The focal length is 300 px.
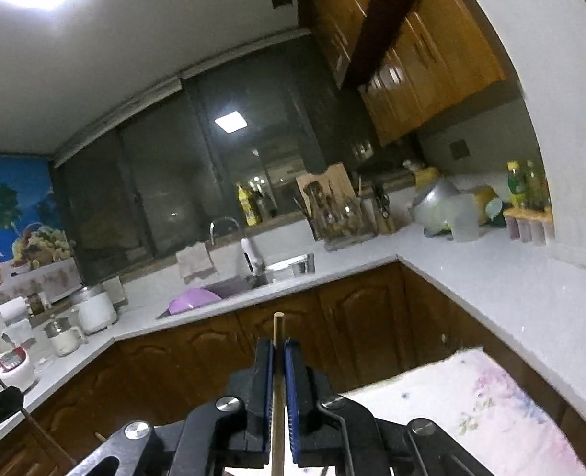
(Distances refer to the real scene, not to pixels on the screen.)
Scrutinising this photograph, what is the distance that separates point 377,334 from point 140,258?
1.68 meters

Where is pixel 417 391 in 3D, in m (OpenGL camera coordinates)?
(0.210, -0.245, -0.408)

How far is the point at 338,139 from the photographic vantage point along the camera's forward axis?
5.838 ft

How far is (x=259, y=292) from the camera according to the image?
1.21 m

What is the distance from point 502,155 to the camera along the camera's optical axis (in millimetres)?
953

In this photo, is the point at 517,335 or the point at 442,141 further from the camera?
the point at 442,141

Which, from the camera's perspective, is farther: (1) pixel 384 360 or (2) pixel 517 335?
(1) pixel 384 360

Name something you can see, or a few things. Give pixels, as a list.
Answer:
- wooden chopstick (277, 443)

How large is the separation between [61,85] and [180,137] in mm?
929

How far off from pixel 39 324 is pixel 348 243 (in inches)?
74.05

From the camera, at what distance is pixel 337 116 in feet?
5.81

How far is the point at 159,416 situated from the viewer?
130.0 cm

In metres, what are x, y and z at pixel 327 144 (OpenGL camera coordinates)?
(0.222, 0.590, -1.787)

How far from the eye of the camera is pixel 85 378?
964 millimetres

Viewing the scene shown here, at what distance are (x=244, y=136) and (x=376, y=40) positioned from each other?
107.0 cm

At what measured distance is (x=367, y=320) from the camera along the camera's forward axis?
46.30 inches

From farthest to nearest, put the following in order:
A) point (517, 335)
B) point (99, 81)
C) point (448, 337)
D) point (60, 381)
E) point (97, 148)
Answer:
point (97, 148), point (99, 81), point (60, 381), point (448, 337), point (517, 335)

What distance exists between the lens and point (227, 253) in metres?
1.73
